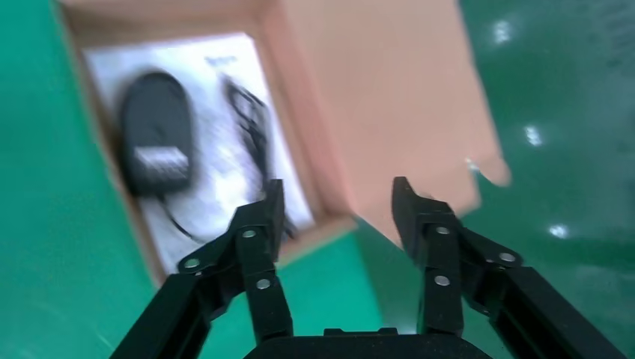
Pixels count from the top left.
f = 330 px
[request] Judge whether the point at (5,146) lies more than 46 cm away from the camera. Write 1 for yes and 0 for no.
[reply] 0
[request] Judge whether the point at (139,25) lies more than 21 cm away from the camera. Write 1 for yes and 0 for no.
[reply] 1
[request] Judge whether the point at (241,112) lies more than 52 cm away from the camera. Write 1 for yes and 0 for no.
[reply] 0
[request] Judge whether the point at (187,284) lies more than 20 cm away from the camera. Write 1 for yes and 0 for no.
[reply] 0
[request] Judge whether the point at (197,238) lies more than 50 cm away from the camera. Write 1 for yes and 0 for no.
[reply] 0
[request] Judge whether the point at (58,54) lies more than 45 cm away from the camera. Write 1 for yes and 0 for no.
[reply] 0
